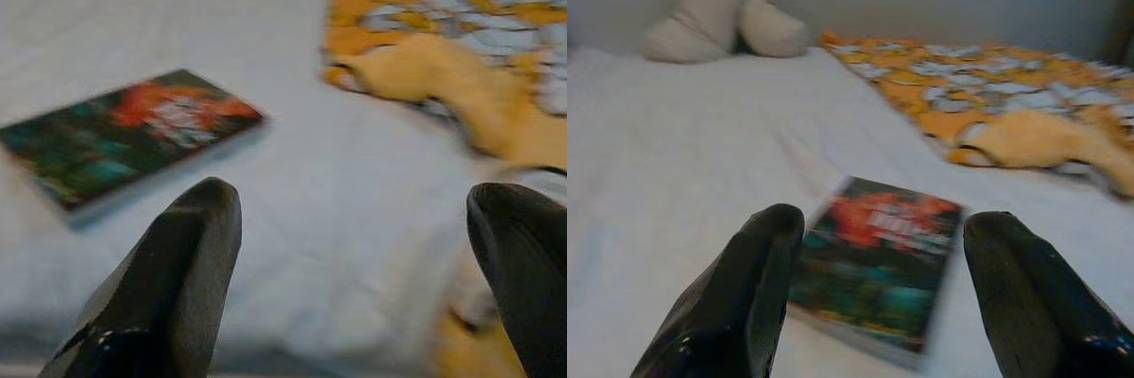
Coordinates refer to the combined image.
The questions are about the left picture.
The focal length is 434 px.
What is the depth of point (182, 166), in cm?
36.8
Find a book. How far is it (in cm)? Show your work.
Position in the image: (126, 135)
Edges: (32, 178), (253, 106)
Size in pixels = sqrt((253 - 32)^2 + (178 - 106)^2) = 232 px
Actual size: about 19.9 cm
Distance from the camera = focal length * actual size / size in pixels = 434 * 19.9 / 232 = 37.2 cm
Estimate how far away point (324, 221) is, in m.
0.348
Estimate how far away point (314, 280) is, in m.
0.321
